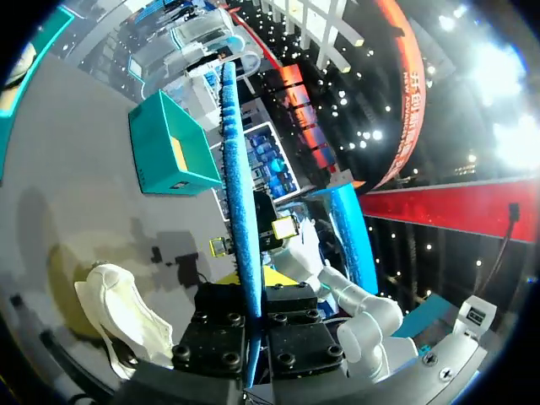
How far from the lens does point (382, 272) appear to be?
4.73 meters

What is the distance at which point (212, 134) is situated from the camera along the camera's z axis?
16.876 ft

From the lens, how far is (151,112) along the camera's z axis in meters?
0.40

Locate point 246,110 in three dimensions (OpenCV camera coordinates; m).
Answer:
(-0.654, -3.352, 5.957)

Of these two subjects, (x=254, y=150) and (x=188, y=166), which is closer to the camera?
(x=188, y=166)

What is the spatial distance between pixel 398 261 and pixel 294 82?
23.324ft

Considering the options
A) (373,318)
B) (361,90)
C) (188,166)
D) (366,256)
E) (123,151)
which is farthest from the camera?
(361,90)

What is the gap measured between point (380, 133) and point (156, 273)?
5.05m

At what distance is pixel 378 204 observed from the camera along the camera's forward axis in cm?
423.8

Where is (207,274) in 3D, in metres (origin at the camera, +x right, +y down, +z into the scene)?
(-0.209, 0.268, 0.600)

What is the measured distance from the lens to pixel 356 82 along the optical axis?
3.61m

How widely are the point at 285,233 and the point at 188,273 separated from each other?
1.362 feet

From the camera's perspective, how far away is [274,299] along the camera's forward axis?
66 millimetres

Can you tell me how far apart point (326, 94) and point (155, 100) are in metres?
6.23

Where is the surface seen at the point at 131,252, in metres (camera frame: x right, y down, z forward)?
(-0.293, 0.111, 0.301)

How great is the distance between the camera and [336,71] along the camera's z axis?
4080 mm

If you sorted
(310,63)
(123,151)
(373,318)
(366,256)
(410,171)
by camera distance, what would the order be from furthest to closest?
(310,63)
(410,171)
(366,256)
(123,151)
(373,318)

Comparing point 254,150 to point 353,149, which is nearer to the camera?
point 353,149

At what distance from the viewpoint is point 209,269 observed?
63.1cm

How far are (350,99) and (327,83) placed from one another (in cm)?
115.3

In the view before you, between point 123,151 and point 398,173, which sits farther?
point 398,173

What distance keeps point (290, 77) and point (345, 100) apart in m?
2.52

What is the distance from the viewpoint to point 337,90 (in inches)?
176.82
